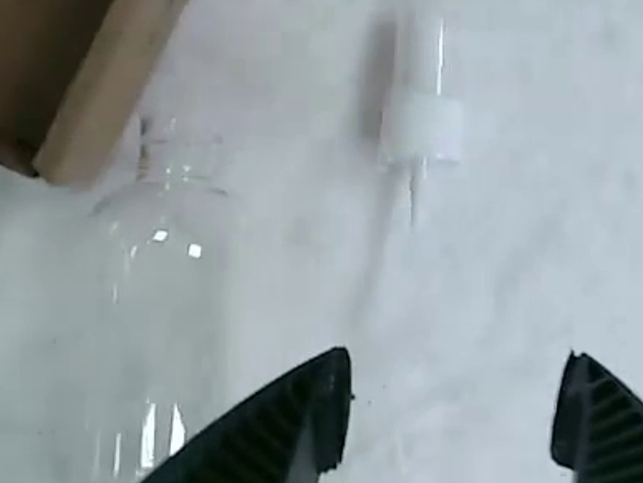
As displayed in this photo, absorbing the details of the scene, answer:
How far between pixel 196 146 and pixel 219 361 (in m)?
0.060

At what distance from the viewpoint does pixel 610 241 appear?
0.228 m

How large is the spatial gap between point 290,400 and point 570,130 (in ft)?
0.480

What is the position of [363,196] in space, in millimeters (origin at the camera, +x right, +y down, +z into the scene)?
(12, -13, 221)

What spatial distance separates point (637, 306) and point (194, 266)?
137 mm

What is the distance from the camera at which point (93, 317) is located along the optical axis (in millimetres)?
212

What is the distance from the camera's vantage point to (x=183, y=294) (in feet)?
0.701

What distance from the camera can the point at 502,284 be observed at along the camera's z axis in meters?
0.224

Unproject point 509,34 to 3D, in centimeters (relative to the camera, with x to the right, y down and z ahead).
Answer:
(5.7, -6.2, 22.5)

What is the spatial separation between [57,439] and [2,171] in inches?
2.88

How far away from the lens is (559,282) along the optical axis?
0.741 feet

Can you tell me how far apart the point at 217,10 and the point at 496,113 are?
0.278 ft

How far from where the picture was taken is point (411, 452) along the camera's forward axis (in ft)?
0.725

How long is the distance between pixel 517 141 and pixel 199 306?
106 mm

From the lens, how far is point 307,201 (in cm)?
21.8

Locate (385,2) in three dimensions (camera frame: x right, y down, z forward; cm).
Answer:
(1.9, -6.9, 22.2)

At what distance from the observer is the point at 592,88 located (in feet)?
0.749

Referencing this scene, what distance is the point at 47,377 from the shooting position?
0.692ft
